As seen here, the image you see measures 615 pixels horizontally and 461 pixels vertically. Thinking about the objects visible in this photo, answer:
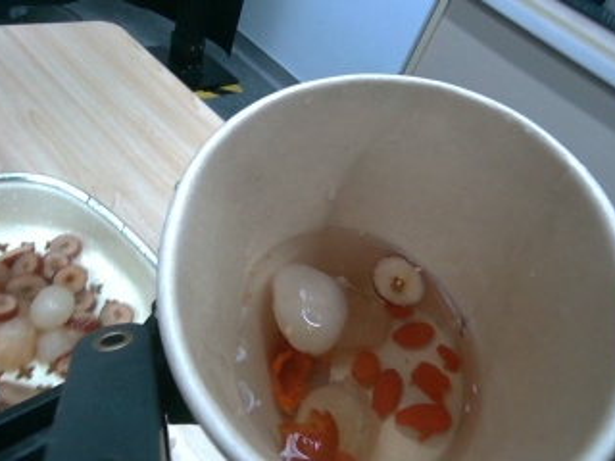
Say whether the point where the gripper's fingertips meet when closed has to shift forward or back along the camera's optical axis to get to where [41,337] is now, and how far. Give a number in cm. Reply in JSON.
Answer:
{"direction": "forward", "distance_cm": 8.9}

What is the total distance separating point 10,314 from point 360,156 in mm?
177

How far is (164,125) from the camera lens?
0.496 metres

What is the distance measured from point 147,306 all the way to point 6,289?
0.061 meters

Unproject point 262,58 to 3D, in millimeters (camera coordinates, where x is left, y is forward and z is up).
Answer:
(195, 1853, 758)

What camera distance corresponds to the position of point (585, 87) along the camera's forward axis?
108.0cm

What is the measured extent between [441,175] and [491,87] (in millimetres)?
1356

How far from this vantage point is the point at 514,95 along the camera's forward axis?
1227mm

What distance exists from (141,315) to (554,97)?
1291 millimetres

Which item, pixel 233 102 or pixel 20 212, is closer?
pixel 20 212

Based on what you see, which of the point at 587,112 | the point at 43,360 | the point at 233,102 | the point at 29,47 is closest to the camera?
the point at 43,360

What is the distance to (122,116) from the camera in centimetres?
48.5

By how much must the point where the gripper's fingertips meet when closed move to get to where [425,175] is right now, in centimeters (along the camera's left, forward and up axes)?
(-1.4, -0.6, 2.1)

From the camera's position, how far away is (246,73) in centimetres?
182.5

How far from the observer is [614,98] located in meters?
1.044

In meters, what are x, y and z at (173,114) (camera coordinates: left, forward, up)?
(0.160, 0.516, 0.141)

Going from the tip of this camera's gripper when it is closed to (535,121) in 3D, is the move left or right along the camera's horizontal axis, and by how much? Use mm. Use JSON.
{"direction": "right", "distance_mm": 672}

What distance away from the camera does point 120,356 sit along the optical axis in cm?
6.8

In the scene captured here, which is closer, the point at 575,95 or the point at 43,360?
the point at 43,360

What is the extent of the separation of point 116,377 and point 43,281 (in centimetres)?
17.6

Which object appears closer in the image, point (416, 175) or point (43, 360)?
point (416, 175)

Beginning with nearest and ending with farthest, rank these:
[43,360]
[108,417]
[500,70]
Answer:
[108,417], [43,360], [500,70]

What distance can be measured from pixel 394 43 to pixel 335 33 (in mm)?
256

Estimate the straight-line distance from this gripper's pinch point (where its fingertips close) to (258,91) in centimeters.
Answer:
176.3

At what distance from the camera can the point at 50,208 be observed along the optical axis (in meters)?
0.240

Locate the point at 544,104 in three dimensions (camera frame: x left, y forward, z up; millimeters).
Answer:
(-695, 1172, 369)

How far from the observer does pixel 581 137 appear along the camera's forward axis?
113.9 cm
